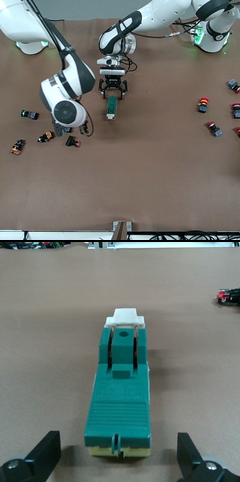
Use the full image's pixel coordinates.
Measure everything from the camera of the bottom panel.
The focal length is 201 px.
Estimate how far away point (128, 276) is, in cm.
42.7
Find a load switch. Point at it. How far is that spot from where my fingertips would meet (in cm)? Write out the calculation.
Where the fingertips would meet: at (119, 444), depth ≈ 16.4 cm
Load switch: at (120, 398), depth ≈ 15.0 cm
Ahead = object depth − fingertip depth = 15.0 − 16.4 = -1.4 cm
Right of the fingertips ≈ 0.2 cm
Down from the fingertips ≈ -4.0 cm
Distance = √(ahead² + right² + down²) = √((-1.4)² + 0.2² + (-4.0)²) = 4.2 cm
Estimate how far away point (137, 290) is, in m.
0.37
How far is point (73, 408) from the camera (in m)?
0.18
